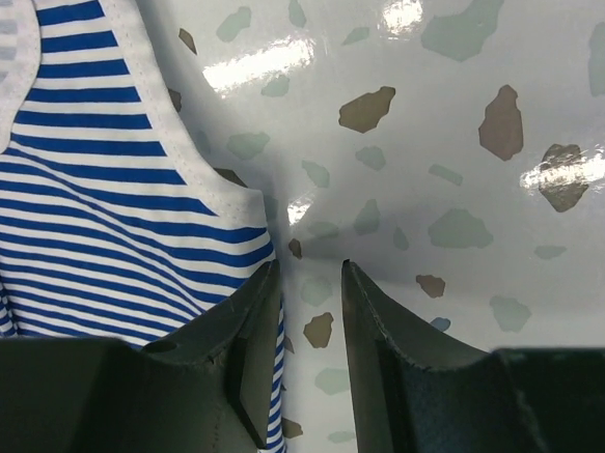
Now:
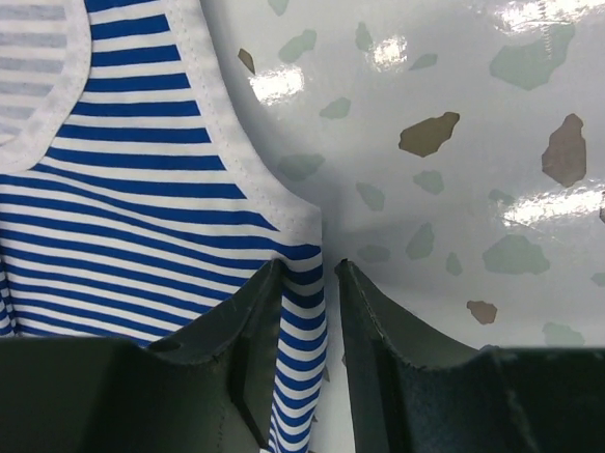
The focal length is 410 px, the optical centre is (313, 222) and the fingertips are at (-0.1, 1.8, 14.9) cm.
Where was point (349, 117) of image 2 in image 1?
[289, 95]
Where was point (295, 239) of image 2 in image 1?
[233, 224]
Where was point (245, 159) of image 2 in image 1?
[182, 145]
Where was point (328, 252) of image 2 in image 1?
[280, 231]
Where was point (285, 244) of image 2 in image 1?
[225, 228]
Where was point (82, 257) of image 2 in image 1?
[59, 238]
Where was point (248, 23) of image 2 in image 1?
[185, 1]
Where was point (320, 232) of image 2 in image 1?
[262, 214]
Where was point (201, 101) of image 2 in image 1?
[140, 87]
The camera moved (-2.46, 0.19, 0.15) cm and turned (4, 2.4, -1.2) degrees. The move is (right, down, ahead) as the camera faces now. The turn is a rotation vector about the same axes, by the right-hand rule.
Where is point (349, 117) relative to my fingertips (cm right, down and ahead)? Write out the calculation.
Match in image 1: (289, 95)
Lens distortion: small
With the camera's turn undone = (289, 95) rotated by (-4, -2.4, 1.2) degrees = (275, 125)
Parallax in x = 275 - 349 = -74 px
Pixels from centre = 275 - 313 = -38 px
Depth = (focal length * move right - pixels from centre * move ahead) / parallax = (410 * (-2.46) - (-38) * 0.15) / (-74) = (-1008.6 - (-5.7)) / (-74) = -1002.9 / (-74) = 13.6 cm
Right of the camera = (x - centre x) * depth / focal length = (349 - 313) * 13.6 / 410 = 1.2 cm
Down from the camera = (y - centre y) * depth / focal length = (117 - 222) * 13.6 / 410 = -3.5 cm
Offset = (right, down, depth) - fingertips = (1.2, -3.5, 13.6) - (-0.1, 1.8, 14.9) = (1.3, -5.3, -1.3) cm
If I closed now, would that point be between the fingertips? no
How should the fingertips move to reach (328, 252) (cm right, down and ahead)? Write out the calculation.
Match in image 1: (280, 231)
Lens distortion: small
With the camera's turn undone = (280, 231) rotated by (-4, -2.4, 1.2) degrees = (262, 259)
Parallax in x = 262 - 328 = -66 px
Pixels from centre = 262 - 313 = -51 px
Depth = (focal length * move right - pixels from centre * move ahead) / parallax = (410 * (-2.46) - (-51) * 0.15) / (-66) = (-1008.6 - (-7.65)) / (-66) = -1000.95 / (-66) = 15.2 cm
Right of the camera = (x - centre x) * depth / focal length = (328 - 313) * 15.2 / 410 = 0.6 cm
Down from the camera = (y - centre y) * depth / focal length = (252 - 222) * 15.2 / 410 = 1.1 cm
Offset = (right, down, depth) - fingertips = (0.6, 1.1, 15.2) - (-0.1, 1.8, 14.9) = (0.7, -0.7, 0.3) cm
If I closed now, would that point be between the fingertips? maybe
